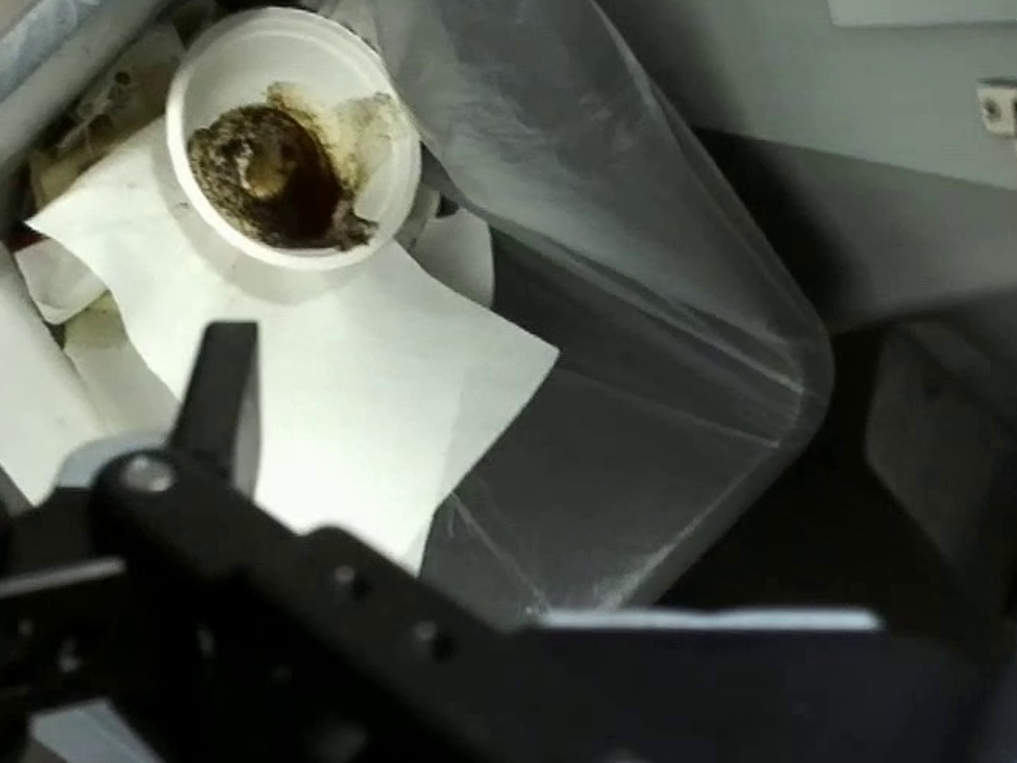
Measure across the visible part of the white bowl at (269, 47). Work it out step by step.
Actual size ≈ 15.4 cm
Edges: (227, 19), (352, 263)
Size in pixels = sqrt((352 - 227)^2 + (263 - 19)^2) = 274 px
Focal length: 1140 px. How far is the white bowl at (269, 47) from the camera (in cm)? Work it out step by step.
Distance from the camera = focal length * actual size / size in pixels = 1140 * 15.4 / 274 = 64.1 cm
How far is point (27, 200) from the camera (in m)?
0.663
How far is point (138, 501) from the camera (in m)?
0.112
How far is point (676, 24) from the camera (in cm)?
58.7
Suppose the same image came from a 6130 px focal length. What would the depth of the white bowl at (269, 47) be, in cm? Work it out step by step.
Distance from the camera = focal length * actual size / size in pixels = 6130 * 15.4 / 274 = 344.5 cm
